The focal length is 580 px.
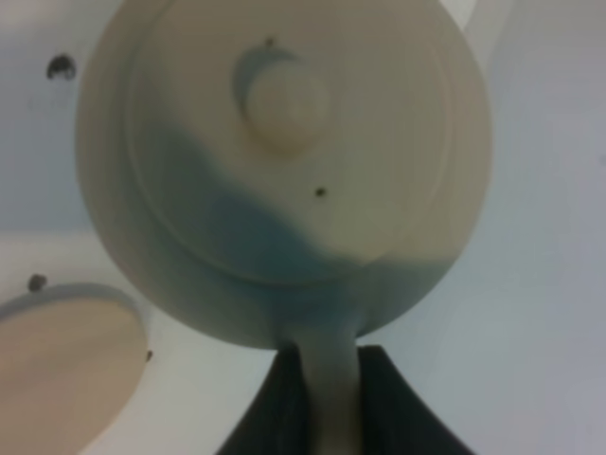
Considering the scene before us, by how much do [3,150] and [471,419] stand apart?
1.296 ft

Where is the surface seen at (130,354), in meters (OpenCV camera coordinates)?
(-0.088, 0.063, 0.292)

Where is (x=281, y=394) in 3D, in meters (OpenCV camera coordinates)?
(-0.004, 0.027, 0.096)

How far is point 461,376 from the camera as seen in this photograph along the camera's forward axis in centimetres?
45.7

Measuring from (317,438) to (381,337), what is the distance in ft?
1.307

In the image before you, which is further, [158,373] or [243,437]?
[158,373]

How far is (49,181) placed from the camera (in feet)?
0.708

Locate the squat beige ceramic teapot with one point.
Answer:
(285, 171)

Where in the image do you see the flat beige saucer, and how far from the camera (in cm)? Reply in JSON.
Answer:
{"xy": [58, 371], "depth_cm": 26.1}

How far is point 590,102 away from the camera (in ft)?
1.177

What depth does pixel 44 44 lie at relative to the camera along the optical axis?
0.188 m

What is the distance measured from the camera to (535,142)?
1.259ft

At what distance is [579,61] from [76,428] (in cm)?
35.3

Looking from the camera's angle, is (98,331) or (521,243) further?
(521,243)

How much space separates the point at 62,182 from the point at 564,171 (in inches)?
11.99

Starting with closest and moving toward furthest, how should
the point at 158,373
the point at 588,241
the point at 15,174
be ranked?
the point at 15,174, the point at 158,373, the point at 588,241

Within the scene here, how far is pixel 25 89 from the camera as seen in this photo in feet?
0.628

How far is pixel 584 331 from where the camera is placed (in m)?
0.409

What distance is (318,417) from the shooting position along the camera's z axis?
0.326 feet
